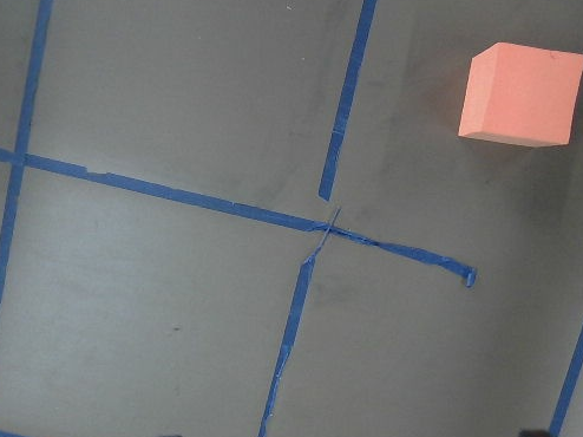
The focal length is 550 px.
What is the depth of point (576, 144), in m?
0.43
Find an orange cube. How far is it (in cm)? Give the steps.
Location: (521, 96)
Endpoints: (467, 87), (573, 103)
Apparent span = √((573 − 467)² + (103 − 87)²) = 107 px
Real span ≈ 7.7 cm
Distance = focal length × real span / apparent span = 550 × 7.7 / 107 = 39.6 cm
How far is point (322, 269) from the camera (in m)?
0.45
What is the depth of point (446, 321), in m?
0.45
